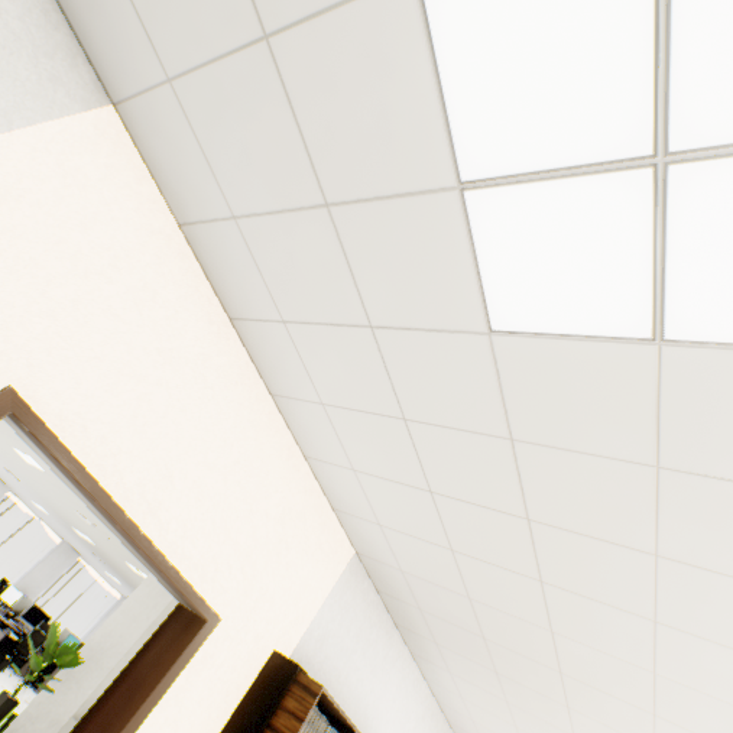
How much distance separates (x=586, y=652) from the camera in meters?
2.54

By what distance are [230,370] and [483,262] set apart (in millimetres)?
1523

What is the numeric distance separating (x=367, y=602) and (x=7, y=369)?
2.92 meters

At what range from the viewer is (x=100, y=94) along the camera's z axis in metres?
1.81

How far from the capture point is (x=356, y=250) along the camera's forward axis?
5.35ft

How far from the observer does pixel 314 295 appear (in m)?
1.91

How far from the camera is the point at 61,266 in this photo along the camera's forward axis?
1788mm

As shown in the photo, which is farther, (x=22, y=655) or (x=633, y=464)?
(x=22, y=655)

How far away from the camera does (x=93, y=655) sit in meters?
8.39

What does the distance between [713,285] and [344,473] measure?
83.3 inches

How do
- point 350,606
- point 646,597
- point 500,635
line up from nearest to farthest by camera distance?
point 646,597 → point 500,635 → point 350,606

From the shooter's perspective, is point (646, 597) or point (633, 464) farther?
point (646, 597)

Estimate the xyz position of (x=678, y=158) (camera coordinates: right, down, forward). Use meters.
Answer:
(0.69, -0.46, 0.95)

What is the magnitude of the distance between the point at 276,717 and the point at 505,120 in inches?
118

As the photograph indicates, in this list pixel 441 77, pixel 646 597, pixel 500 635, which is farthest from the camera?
pixel 500 635

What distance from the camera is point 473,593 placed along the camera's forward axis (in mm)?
2831

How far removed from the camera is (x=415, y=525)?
2688 mm

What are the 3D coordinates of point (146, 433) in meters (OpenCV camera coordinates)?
(-0.96, 0.29, 2.12)

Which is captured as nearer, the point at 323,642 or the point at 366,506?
the point at 366,506

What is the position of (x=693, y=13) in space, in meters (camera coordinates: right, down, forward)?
(0.61, -0.66, 0.80)

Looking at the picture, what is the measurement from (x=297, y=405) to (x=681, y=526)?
1.81 meters

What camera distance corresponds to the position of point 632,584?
1956mm

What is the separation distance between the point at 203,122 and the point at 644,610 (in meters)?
2.68
